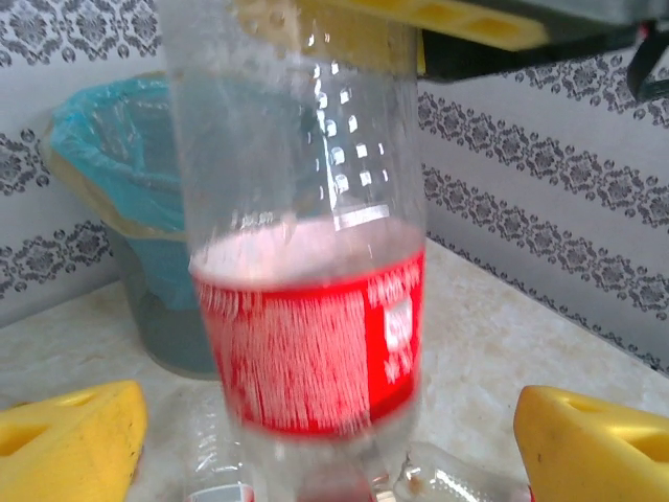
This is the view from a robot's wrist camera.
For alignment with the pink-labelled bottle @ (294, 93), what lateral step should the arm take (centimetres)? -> left 0.8
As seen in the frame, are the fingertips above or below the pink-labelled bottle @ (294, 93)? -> below
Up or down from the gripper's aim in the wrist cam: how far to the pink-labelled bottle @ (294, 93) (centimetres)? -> up 6.5
